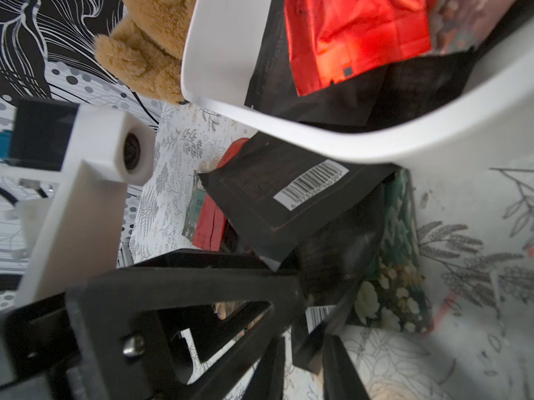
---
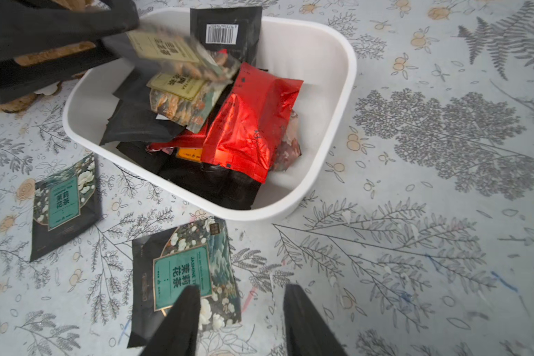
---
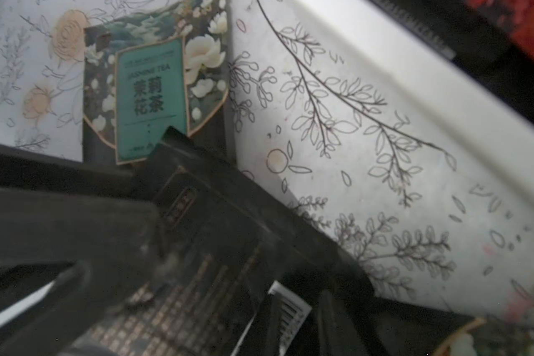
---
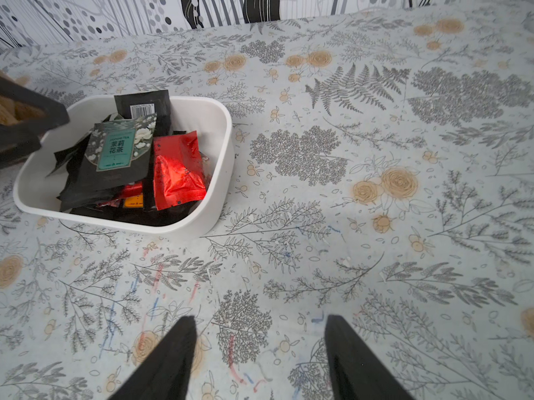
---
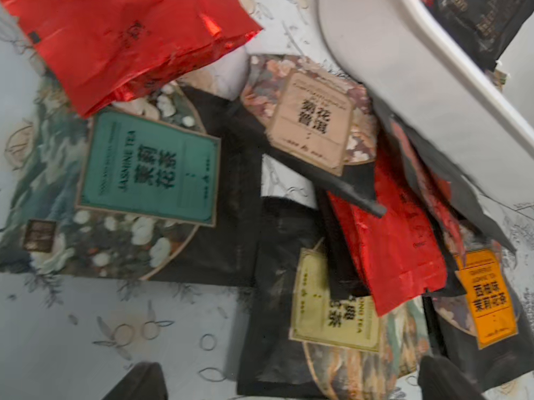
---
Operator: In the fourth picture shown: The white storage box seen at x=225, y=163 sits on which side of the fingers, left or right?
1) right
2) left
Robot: 2
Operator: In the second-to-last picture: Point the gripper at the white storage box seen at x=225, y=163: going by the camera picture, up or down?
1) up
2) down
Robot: 1
